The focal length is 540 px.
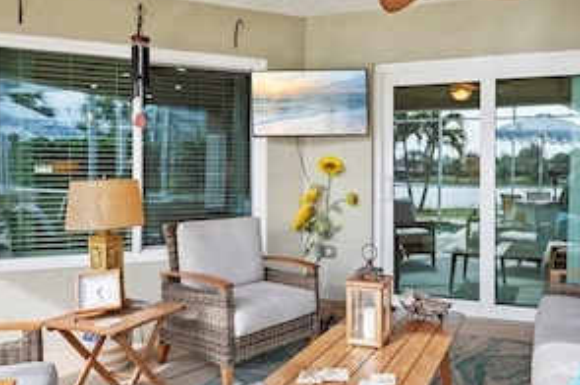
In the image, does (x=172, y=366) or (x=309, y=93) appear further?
(x=309, y=93)

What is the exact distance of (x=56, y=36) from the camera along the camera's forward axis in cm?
420

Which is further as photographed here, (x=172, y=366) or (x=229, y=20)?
(x=229, y=20)

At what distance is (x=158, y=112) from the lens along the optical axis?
14.9 feet

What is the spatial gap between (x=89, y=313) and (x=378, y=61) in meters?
2.93

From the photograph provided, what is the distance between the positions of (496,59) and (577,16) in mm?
655

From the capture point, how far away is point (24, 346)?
249 centimetres

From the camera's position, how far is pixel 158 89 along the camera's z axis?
453 cm

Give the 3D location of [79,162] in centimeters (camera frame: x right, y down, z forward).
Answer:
(-152, -23, 433)

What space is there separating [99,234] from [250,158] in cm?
178

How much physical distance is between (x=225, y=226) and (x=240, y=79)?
1.45m

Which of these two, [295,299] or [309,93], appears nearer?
[295,299]

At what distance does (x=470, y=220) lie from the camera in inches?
169

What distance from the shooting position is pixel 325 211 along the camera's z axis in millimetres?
4747

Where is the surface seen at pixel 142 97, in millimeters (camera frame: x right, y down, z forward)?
(-999, -673, 4018)

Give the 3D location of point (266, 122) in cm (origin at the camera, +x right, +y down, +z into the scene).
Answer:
(-16, -58, 454)

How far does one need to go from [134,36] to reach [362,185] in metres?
2.09

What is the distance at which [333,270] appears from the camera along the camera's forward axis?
4772 millimetres

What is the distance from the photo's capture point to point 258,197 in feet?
15.6

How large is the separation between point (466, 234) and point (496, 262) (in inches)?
13.0

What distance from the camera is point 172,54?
14.6 feet
